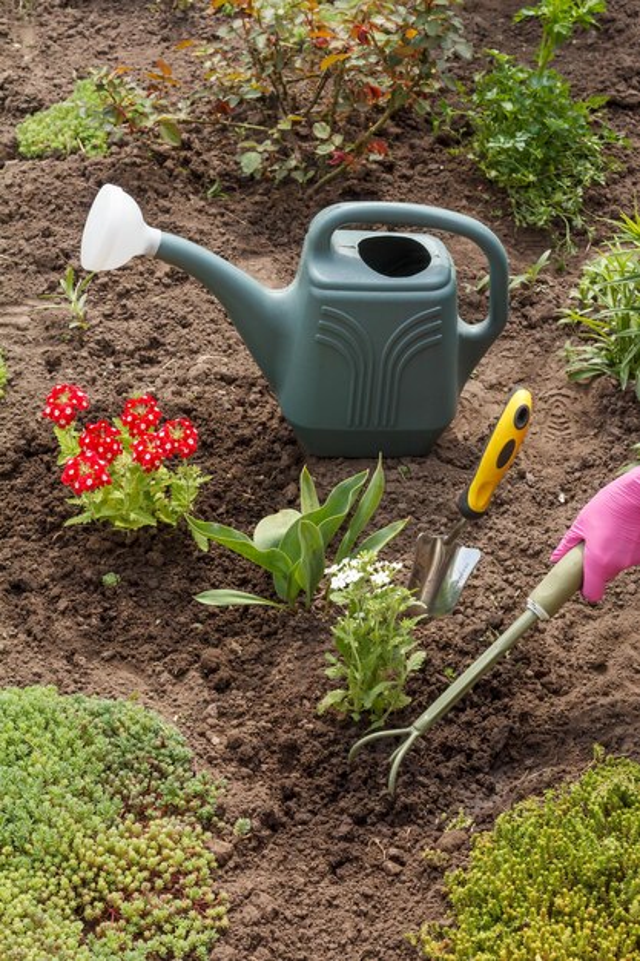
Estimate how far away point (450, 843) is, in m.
2.92
